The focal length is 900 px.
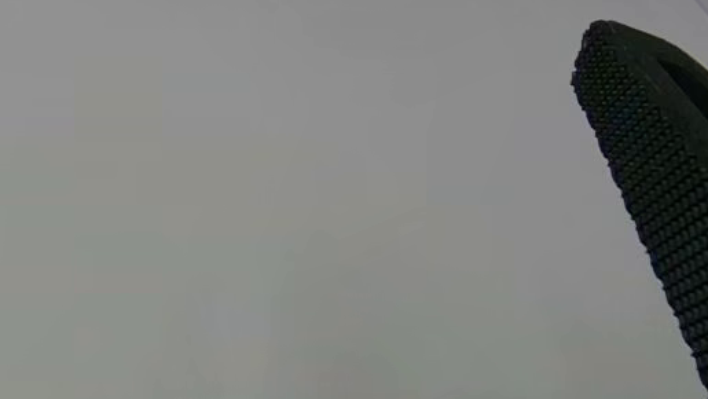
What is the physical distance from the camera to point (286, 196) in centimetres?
30.6

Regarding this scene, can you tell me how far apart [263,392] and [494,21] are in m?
0.224

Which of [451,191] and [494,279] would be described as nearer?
[494,279]

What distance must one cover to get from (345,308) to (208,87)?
0.111 metres

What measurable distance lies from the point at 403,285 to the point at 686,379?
3.21 inches

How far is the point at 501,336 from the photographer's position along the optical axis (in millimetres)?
282

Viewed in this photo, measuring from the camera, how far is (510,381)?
0.271 meters

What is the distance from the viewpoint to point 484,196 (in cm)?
32.5

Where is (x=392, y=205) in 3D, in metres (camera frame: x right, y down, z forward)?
(0.011, 0.001, 0.313)

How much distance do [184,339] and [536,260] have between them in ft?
0.386

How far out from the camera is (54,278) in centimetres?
26.1

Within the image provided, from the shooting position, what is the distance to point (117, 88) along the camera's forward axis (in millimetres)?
330

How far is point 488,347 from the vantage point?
0.278m

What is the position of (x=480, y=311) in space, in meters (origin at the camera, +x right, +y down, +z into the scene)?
(0.036, 0.033, 0.288)

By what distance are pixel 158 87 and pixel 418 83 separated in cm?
10.3

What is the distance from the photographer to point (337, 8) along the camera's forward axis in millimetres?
396

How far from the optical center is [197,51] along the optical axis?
0.355 meters

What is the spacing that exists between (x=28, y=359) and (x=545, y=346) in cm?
14.9

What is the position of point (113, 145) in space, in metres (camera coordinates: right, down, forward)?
(-0.085, -0.019, 0.307)
